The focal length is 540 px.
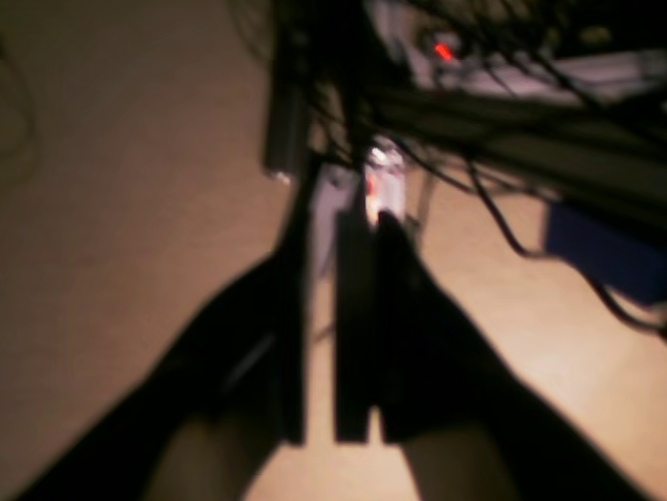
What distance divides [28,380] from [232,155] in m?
0.441

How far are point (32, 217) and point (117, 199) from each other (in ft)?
0.353

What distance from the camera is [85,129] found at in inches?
27.07

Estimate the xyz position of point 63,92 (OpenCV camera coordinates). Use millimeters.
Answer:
(-321, -186, 669)

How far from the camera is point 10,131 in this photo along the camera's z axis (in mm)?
670

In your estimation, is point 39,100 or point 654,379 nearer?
point 39,100

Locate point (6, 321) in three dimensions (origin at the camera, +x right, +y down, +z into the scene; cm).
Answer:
(-44.7, 9.9, 74.2)

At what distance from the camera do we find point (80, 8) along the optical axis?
0.645 meters

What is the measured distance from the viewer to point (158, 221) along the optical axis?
742 millimetres

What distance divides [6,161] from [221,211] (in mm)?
263

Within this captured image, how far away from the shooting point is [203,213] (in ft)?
2.457

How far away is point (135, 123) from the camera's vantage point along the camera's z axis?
2.283 ft

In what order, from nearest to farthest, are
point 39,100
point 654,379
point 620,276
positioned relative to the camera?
point 620,276 → point 39,100 → point 654,379

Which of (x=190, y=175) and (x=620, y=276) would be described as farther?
(x=190, y=175)

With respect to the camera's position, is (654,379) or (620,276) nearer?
(620,276)

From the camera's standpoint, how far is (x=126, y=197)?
0.723 meters

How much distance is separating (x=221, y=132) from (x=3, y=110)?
0.253 meters

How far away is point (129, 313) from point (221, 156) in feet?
0.860

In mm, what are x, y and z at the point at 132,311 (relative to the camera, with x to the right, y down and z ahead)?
(-287, 89, 774)

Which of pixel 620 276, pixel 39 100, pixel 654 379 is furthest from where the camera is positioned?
pixel 654 379

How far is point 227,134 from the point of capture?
72.2 cm

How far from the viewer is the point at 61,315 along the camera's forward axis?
29.75 inches

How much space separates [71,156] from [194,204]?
0.158m
